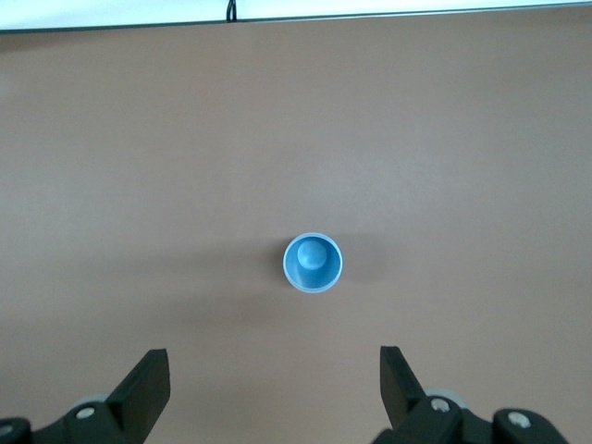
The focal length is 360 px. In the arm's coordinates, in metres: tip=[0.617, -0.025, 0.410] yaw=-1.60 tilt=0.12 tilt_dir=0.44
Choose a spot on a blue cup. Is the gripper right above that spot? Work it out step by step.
Blue cup: at (313, 259)
Spot straight below the gripper: (303, 259)
Error right in the picture ≈ 0.015 m
Error up in the picture ≈ -0.001 m
Picture right, in the arm's axes = (cos(yaw), sin(yaw)) = (cos(-1.60), sin(-1.60)) = (-0.029, -1.000)
Picture up, in the arm's axes = (-sin(yaw), cos(yaw)) = (1.000, -0.029)
Move = error right * picture right + error up * picture up = 0.015 * (-0.029, -1.000) + (-0.001) * (1.000, -0.029) = (-0.001, -0.015) m
New position = tip + move = (0.617, -0.025) + (-0.001, -0.015) = (0.616, -0.040) m
Length of the move = sqrt((-0.001)^2 + (-0.015)^2) = 0.015 m
Lined up (within 0.02 m)? 0.015 < 0.02, so yes
